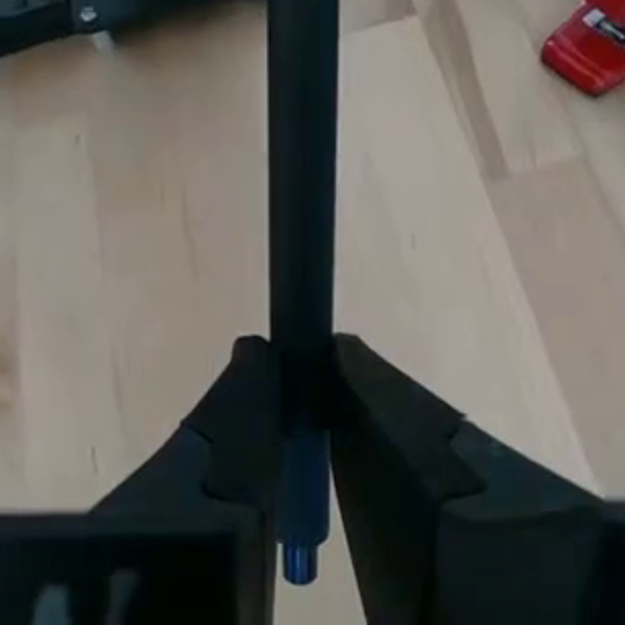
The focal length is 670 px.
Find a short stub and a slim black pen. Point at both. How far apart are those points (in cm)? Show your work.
Short stub: at (298, 554), depth: about 11.2 cm
Slim black pen: at (298, 137), depth: about 9.7 cm
Offset across the image: about 6.8 cm
Depth offset = 11.2 - 9.7 = 1.5 cm
Distance = sqrt(offset across the image^2 + depth offset^2) = sqrt(6.8^2 + 1.5^2) = 7.0 cm
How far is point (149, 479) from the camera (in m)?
0.062
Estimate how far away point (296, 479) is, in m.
0.108
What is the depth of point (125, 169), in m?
0.355
